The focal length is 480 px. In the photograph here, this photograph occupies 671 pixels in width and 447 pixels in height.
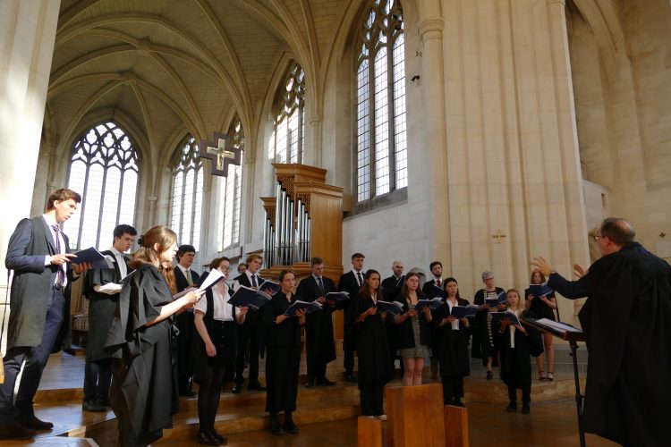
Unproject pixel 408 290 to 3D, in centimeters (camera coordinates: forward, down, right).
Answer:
(552, 77, 83)

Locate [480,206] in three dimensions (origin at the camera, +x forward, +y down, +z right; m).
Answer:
(8.45, -0.29, 2.54)

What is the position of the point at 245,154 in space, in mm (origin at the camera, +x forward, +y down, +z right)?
(18234, -2614, -3390)

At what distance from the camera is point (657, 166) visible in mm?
11367

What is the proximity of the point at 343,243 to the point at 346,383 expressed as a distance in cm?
647

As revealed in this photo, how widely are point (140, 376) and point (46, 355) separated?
1428mm

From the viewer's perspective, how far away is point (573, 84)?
12.8 meters

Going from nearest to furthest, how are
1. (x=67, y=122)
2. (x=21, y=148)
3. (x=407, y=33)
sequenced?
(x=21, y=148) → (x=407, y=33) → (x=67, y=122)

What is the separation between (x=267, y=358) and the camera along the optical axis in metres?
4.65

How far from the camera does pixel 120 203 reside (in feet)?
74.7

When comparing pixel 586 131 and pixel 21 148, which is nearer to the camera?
pixel 21 148

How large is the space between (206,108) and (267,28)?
223 inches

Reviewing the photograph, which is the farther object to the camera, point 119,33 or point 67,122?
point 67,122

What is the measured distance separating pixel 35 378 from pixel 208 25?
51.4 ft

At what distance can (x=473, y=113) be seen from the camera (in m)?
8.80

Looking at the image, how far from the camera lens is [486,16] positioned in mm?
9039

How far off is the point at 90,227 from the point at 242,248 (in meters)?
8.94

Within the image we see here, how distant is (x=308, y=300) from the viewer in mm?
6094

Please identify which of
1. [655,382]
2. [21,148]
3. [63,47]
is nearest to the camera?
[655,382]

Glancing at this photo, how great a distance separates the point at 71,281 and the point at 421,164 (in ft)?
24.8

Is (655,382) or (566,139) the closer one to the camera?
(655,382)

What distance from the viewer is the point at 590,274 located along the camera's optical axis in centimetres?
323

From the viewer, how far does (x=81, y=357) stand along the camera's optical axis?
31.6 ft
